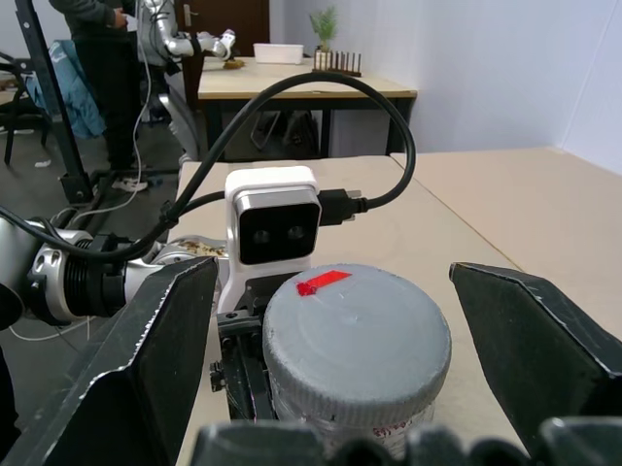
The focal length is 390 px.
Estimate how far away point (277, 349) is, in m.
0.09
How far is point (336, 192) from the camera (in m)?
0.21
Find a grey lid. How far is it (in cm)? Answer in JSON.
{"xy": [357, 351], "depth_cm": 8.8}
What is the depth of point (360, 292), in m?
0.10
